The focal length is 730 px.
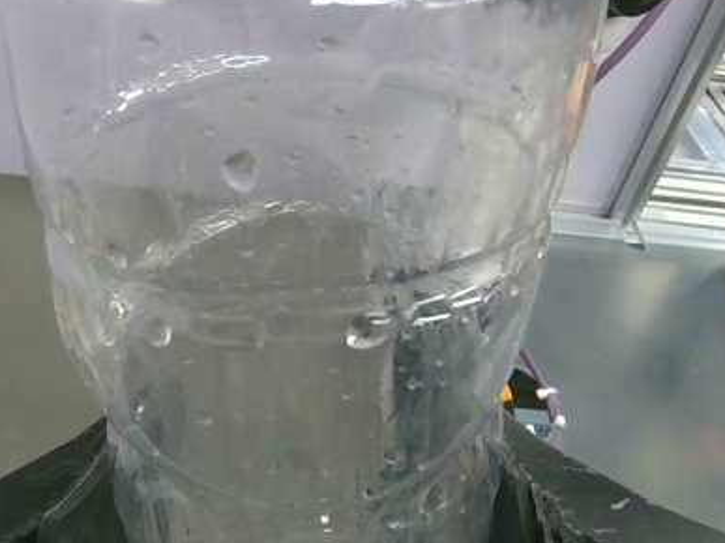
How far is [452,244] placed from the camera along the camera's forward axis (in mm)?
92

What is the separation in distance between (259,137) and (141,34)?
1.8 cm

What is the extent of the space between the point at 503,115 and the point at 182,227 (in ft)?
0.14

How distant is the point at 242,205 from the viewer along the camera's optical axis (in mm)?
85

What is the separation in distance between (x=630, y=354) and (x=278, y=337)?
67.9 centimetres

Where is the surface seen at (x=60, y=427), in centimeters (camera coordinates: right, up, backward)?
(-23.0, -11.9, -53.7)

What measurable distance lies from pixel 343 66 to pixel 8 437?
0.53 metres

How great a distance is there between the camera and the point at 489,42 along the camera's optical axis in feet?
0.30

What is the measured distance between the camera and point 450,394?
0.10m

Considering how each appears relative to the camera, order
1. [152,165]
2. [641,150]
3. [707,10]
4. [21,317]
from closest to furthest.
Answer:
[152,165] < [21,317] < [707,10] < [641,150]

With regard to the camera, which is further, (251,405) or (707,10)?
(707,10)

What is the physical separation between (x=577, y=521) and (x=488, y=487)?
30mm

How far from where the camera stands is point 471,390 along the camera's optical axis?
0.335 ft

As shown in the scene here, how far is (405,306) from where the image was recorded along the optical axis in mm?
90

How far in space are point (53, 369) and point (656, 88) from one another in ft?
2.11

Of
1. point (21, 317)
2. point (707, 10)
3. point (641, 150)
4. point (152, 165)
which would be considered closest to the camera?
point (152, 165)

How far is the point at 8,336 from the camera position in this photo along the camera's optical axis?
59.7 centimetres

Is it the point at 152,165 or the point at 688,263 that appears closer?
the point at 152,165

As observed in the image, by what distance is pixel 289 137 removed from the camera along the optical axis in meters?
0.08

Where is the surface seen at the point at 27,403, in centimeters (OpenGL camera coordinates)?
(-26.3, -10.3, -54.9)

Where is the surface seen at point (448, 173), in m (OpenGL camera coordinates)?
(0.010, 0.012, -0.091)

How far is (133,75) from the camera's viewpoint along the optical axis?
0.08 metres

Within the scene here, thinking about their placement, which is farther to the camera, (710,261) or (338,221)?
(710,261)
